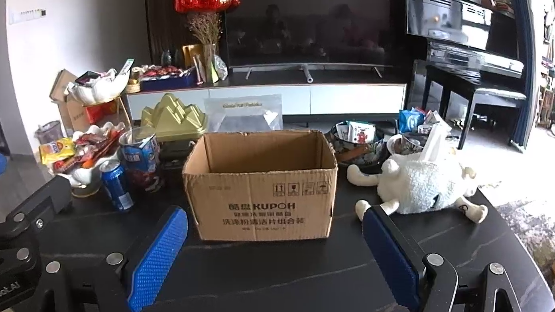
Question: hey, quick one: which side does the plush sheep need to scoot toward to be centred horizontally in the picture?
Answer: left

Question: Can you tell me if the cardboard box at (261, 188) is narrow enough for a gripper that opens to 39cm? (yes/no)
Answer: yes

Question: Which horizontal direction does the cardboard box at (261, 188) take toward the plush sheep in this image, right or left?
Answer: right

